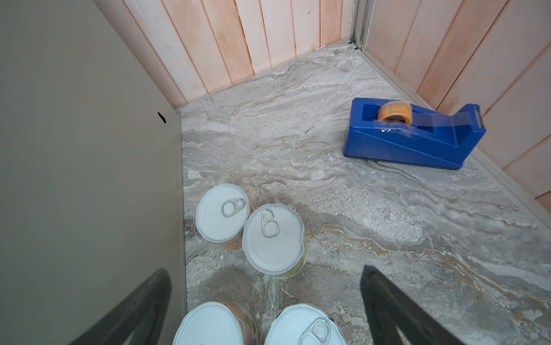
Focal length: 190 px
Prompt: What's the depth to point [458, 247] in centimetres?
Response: Approx. 22.8 centimeters.

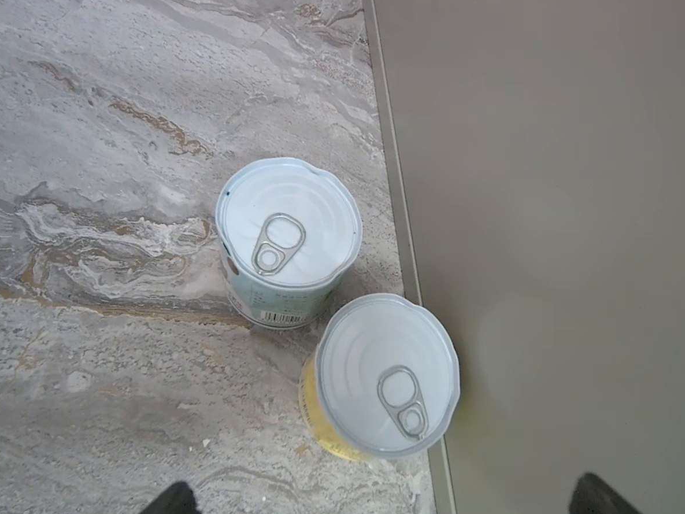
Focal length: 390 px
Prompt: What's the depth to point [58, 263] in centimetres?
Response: Approx. 23.5 centimeters.

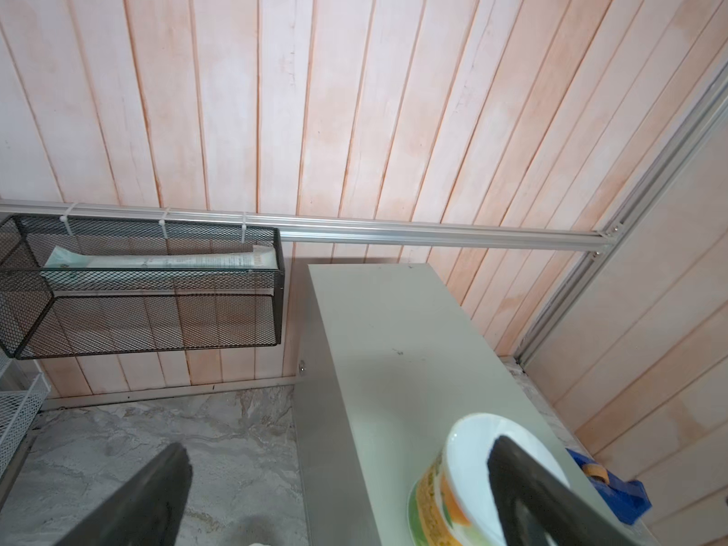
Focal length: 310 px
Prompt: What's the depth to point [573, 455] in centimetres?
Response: Approx. 64.8 centimeters.

